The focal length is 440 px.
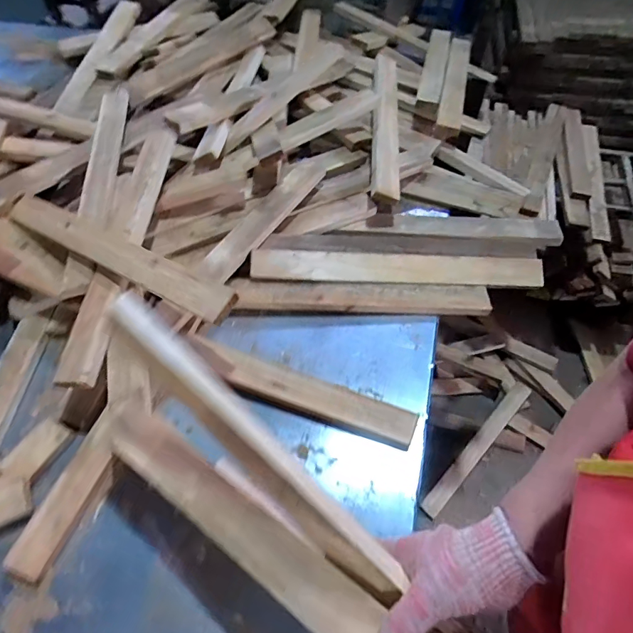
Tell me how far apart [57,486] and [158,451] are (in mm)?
210

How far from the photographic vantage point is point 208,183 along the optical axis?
2.634 feet

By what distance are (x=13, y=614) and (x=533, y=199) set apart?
130.3 centimetres

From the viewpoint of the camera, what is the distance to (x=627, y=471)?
249 mm

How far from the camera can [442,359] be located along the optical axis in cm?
156.1

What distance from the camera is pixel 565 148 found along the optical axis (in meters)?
1.38

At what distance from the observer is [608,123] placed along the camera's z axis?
1.91m

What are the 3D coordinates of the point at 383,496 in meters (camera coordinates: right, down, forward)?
(0.088, 0.236, 0.583)

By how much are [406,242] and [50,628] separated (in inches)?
29.47

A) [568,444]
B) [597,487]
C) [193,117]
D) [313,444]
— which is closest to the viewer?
[597,487]

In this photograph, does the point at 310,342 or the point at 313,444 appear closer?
the point at 313,444

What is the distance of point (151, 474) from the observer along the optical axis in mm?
463

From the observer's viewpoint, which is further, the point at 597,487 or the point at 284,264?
the point at 284,264

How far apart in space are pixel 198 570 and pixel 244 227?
52.0cm

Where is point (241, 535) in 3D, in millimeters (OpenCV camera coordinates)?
(-70, 205, 415)

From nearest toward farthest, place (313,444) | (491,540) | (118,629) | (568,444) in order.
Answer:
1. (491,540)
2. (568,444)
3. (118,629)
4. (313,444)

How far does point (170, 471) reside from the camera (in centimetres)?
46.1

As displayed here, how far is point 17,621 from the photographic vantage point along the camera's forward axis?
1.686ft

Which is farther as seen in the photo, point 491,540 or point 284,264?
point 284,264

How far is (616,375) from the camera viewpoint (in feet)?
1.29

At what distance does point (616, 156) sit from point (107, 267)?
1.59m

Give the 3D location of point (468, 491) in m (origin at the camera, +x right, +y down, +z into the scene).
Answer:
(0.449, 0.516, 1.314)

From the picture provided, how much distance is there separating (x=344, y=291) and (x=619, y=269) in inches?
41.39
